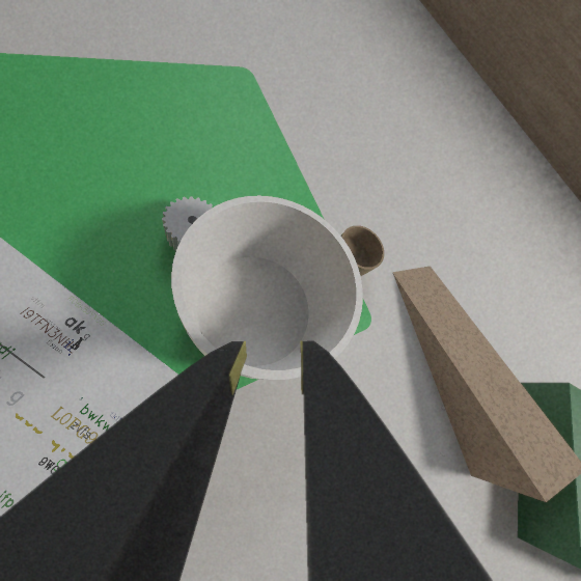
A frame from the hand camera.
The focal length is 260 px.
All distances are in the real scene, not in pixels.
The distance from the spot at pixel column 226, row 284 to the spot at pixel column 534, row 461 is 10.0 inches.
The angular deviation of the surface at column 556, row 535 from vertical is 0°.
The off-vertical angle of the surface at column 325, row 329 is 5°.
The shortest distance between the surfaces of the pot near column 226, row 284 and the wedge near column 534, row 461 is 3.8 inches.
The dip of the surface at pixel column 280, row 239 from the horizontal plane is 85°.
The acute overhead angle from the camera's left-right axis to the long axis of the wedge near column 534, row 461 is 74°.
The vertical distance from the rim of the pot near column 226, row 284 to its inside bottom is 2.5 inches.
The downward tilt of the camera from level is 64°.
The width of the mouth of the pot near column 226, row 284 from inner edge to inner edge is 3.9 inches.
